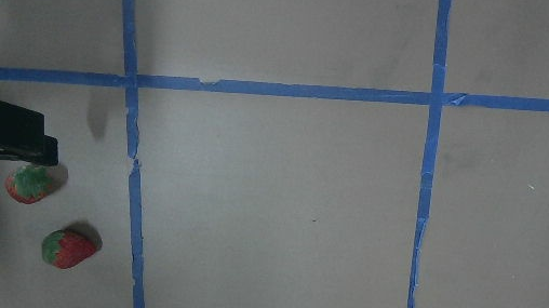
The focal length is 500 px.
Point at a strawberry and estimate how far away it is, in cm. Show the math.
Location: (66, 249)
Opposite edges: (69, 230), (69, 267)
Apparent size = 267 - 230 = 37 px
Actual size ~ 3.0 cm
Depth = focal length * actual size / apparent size = 500 * 3.0 / 37 = 40.5 cm
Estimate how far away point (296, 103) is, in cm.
40.1
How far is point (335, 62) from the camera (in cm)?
39.3
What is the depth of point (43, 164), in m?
0.349
